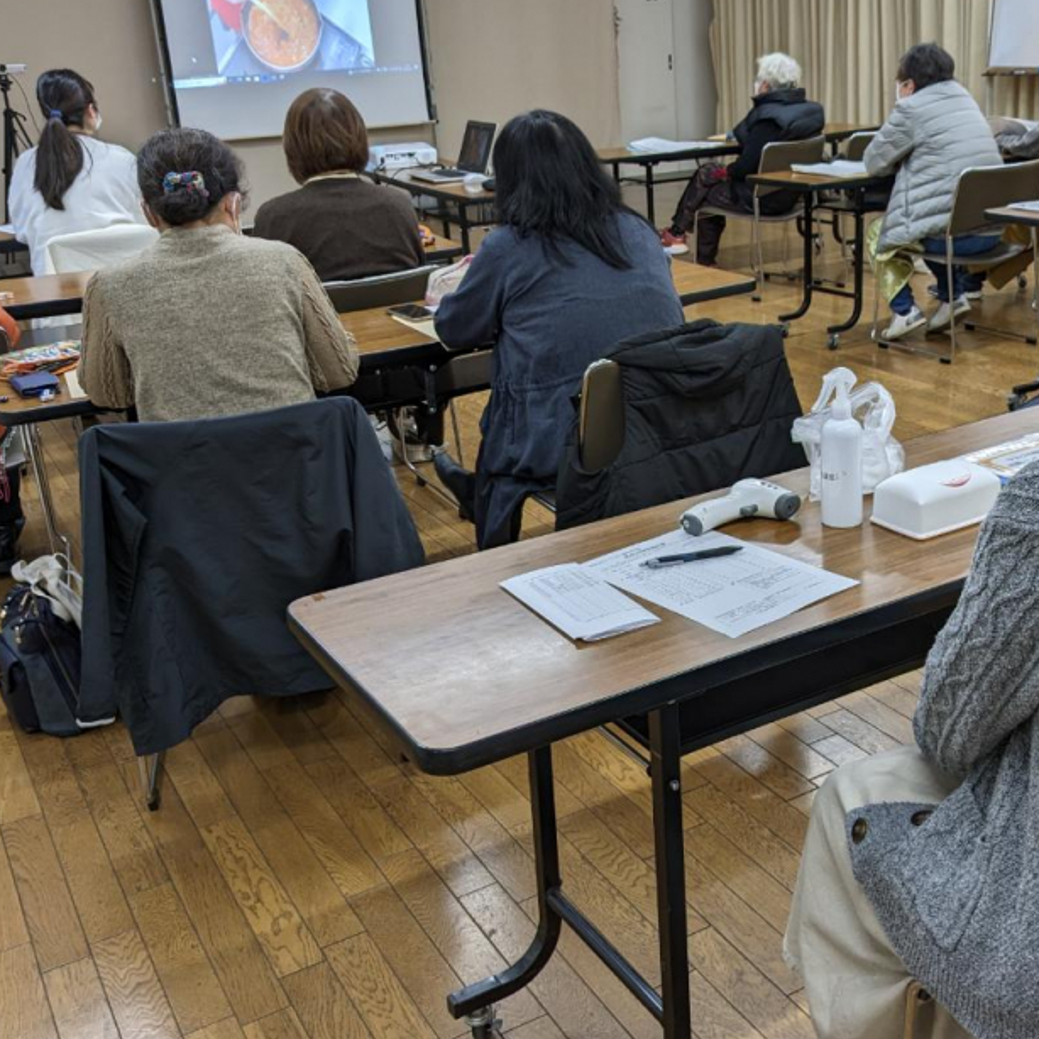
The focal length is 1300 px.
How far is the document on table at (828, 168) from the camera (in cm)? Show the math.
Opposite edges: (792, 165), (866, 172)
True size ~ 33.3 cm
Size in pixels = sqrt((866 - 792)**2 + (172 - 165)**2) = 74 px
Depth = focal length * true size / size in pixels = 1300 * 33.3 / 74 = 585.0 cm
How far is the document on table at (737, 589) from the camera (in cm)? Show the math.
Opposite edges: (587, 564), (855, 584)
True size ~ 32.4 cm
Size in pixels = sqrt((855 - 587)**2 + (584 - 564)**2) = 269 px
Depth = focal length * true size / size in pixels = 1300 * 32.4 / 269 = 156.6 cm
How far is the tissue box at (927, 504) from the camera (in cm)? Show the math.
Opposite edges: (870, 520), (1001, 480)
True size ~ 18.3 cm
Size in pixels = sqrt((1001 - 870)**2 + (520 - 480)**2) = 137 px
Depth = focal length * true size / size in pixels = 1300 * 18.3 / 137 = 173.6 cm
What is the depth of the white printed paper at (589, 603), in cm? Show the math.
Opposite edges: (501, 584), (659, 620)
True size ~ 19.2 cm
Size in pixels = sqrt((659 - 501)**2 + (620 - 584)**2) = 162 px
Depth = focal length * true size / size in pixels = 1300 * 19.2 / 162 = 154.1 cm
